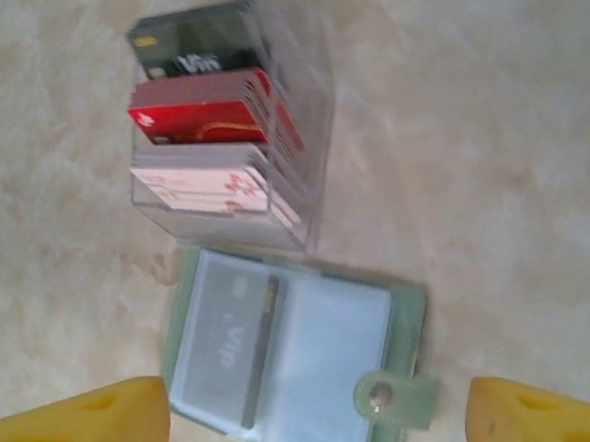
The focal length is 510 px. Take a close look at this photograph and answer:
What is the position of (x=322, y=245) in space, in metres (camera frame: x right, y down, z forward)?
(0.015, 0.013, 0.286)

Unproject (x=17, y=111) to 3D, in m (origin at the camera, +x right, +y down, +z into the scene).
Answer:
(-0.258, -0.103, 0.482)

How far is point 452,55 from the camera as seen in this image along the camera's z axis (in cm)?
26.3

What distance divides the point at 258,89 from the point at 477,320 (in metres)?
0.152

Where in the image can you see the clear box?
[231,125]

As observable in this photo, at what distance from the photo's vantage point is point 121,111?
400mm

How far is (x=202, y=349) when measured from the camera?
30.5cm

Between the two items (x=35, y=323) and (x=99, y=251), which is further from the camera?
(x=35, y=323)

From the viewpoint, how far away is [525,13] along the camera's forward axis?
0.806ft

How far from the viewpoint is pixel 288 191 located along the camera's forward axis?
271mm

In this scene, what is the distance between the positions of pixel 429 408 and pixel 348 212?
0.108 m

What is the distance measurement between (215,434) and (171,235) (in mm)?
129

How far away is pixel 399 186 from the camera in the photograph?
10.53 inches

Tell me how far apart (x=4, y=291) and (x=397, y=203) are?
1.171 ft

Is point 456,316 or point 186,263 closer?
point 456,316

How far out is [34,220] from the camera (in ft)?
1.440

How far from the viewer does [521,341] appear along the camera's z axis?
22.5 cm

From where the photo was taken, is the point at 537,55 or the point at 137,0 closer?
the point at 537,55
